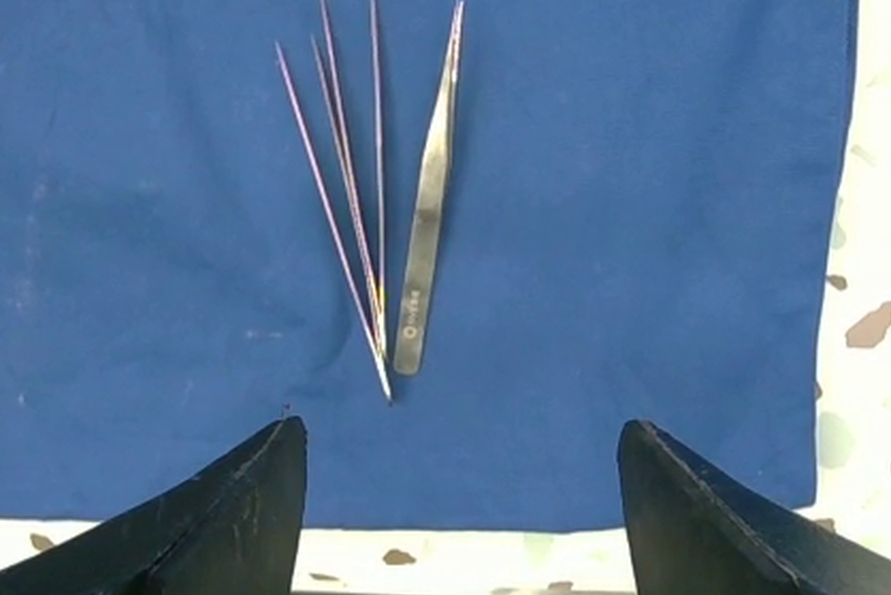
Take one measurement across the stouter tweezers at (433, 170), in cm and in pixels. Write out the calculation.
Actual span ~ 13.3 cm
Endpoints: (405, 374), (458, 1)
Span in pixels = sqrt((458 - 405)**2 + (374 - 1)**2) = 377 px
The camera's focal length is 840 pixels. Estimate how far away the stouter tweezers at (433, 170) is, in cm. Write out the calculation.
Distance from the camera = focal length * actual span / span in pixels = 840 * 13.3 / 377 = 29.6 cm
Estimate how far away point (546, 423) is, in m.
0.318
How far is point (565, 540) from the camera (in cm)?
33.7
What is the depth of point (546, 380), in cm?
31.4
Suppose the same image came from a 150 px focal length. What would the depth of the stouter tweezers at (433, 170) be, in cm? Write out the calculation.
Distance from the camera = focal length * actual span / span in pixels = 150 * 13.3 / 377 = 5.3 cm
